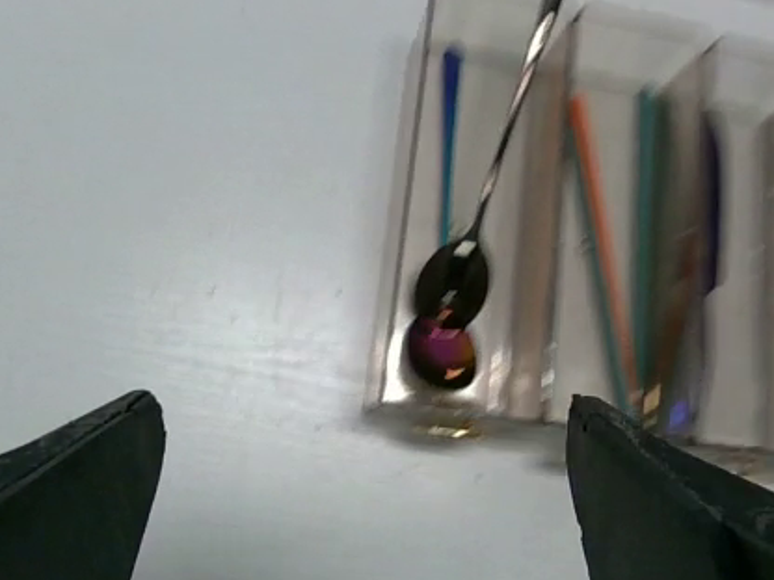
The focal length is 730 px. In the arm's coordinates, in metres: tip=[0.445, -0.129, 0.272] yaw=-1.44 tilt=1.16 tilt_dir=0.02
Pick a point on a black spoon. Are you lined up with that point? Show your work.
Black spoon: pixel (453, 277)
Where the gripper would land if lowered vertically: (270, 479)
Offset right in the image ≈ 0.089 m
Offset up in the image ≈ 0.105 m
Image right, in the arm's axes = (cos(yaw), sin(yaw)) = (cos(-1.44), sin(-1.44)) = (0.130, -0.991)
Image up, in the arm's axes = (-sin(yaw), cos(yaw)) = (0.991, 0.130)
Move = offset right × image right + offset up × image up = 0.089 × (0.130, -0.991) + 0.105 × (0.991, 0.130) = (0.116, -0.075) m
New position = tip + move = (0.445, -0.129) + (0.116, -0.075) = (0.561, -0.204) m
Length of the move = √(0.116² + (-0.075)²) = 0.138 m
Lined up (within 0.02 m)? 0.138 ≥ 0.02, so no
